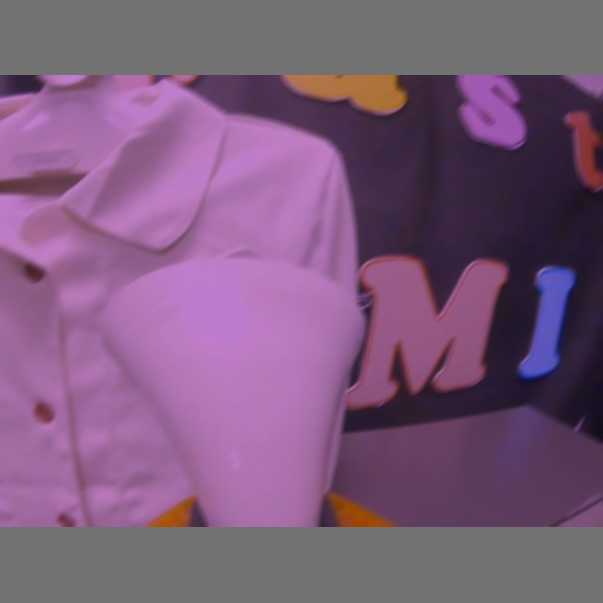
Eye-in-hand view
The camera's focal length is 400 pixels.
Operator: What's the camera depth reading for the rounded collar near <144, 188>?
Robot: Approx. 21.6 centimetres
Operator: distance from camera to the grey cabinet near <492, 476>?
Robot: Approx. 44.1 centimetres
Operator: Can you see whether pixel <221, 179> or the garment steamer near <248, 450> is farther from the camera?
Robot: Pixel <221, 179>
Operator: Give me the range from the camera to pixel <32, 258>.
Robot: Approx. 18.9 centimetres
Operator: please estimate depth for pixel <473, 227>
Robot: Approx. 71.5 centimetres
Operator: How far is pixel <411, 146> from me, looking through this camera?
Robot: Approx. 65.5 centimetres
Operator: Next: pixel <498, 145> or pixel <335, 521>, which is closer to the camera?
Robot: Pixel <335, 521>
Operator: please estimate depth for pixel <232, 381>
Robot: Approx. 12.7 centimetres
